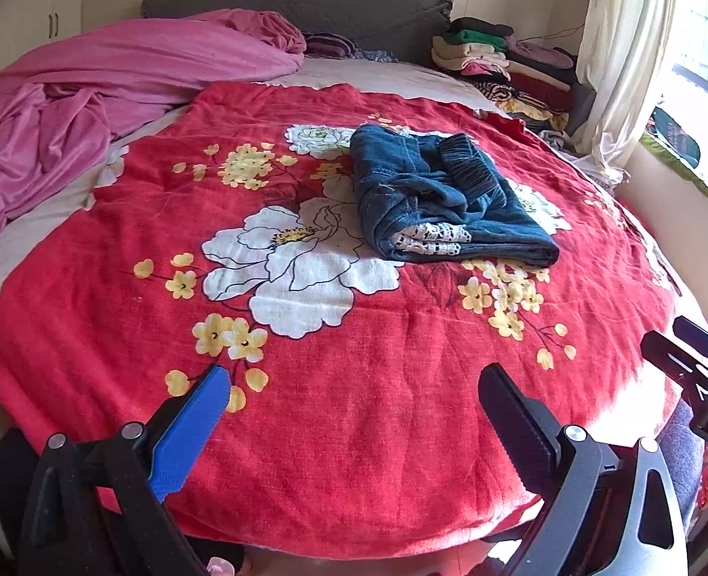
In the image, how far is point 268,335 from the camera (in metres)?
0.179

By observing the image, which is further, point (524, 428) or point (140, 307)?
point (140, 307)

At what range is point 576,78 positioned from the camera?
1.269 meters

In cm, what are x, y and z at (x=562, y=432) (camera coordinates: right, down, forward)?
(5.8, 4.0, 6.5)

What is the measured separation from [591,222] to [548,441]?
0.419m

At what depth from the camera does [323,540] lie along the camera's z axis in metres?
0.123

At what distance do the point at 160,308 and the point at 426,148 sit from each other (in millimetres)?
272

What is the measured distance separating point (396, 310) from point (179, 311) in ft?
0.467

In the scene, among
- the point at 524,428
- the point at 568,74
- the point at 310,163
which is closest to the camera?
the point at 524,428

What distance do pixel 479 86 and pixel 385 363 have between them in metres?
1.792

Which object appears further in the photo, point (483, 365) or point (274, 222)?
point (274, 222)

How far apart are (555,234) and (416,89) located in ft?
2.805

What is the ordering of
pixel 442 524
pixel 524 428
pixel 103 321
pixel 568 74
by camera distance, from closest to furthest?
pixel 524 428, pixel 442 524, pixel 103 321, pixel 568 74

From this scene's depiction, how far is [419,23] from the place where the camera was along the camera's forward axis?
1459mm

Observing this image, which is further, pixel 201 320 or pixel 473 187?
pixel 473 187

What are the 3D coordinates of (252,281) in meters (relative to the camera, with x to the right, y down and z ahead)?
(-0.068, -0.004, 0.199)

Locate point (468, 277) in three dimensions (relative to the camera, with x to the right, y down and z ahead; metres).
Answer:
(0.087, -0.008, 0.224)

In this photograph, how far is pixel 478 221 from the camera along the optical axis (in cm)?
24.9

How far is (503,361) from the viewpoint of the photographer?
187 mm

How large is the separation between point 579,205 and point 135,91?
83.5 cm

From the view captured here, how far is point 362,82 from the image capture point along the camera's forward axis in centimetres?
84.2

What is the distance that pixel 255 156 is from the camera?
0.323m

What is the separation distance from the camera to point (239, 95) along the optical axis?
53.0 centimetres
